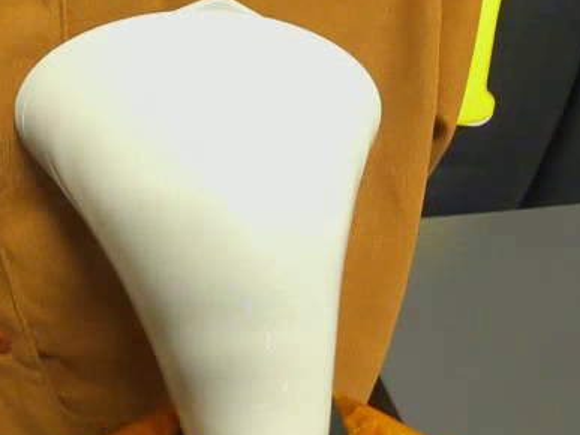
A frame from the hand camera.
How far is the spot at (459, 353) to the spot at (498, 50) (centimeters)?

69.4 centimeters

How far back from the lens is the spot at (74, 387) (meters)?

0.172 meters

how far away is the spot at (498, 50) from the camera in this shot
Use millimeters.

743 millimeters

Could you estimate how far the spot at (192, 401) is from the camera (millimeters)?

110 millimeters

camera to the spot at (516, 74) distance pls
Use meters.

0.787 meters

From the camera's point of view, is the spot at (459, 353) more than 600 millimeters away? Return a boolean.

false

